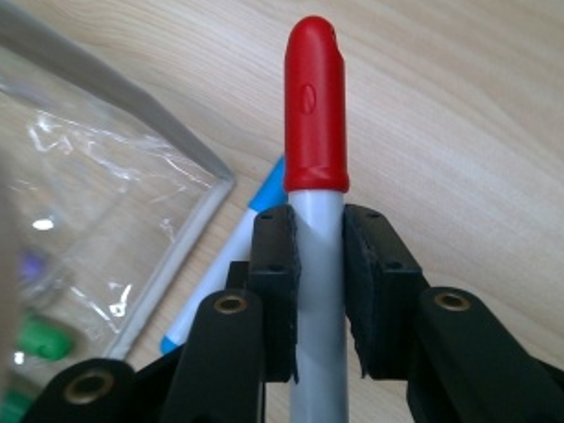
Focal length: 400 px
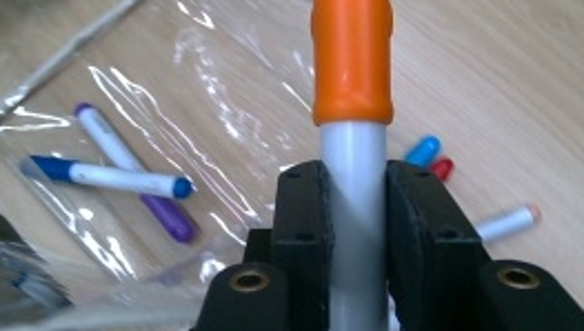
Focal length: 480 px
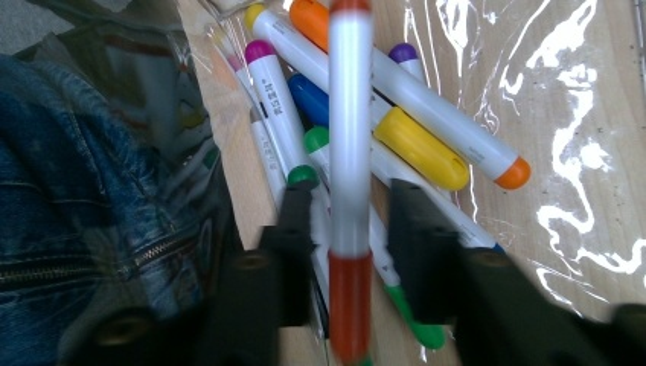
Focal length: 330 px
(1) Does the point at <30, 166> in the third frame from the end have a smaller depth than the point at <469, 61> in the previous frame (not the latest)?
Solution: yes
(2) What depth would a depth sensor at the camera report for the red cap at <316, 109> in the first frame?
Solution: approx. 9 centimeters
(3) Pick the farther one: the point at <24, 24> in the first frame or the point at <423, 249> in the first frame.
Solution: the point at <423, 249> in the first frame
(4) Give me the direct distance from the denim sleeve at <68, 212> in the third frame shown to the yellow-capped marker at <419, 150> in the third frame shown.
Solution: approx. 23 centimeters
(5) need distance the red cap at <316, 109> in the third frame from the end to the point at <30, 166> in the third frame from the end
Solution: approx. 23 centimeters
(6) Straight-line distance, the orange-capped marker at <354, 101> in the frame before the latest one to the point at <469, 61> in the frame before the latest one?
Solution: approx. 31 centimeters
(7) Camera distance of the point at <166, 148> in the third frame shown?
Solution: approx. 26 centimeters
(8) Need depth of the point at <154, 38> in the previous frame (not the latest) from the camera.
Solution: approx. 40 centimeters
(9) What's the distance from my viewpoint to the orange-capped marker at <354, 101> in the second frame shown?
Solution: approx. 11 centimeters
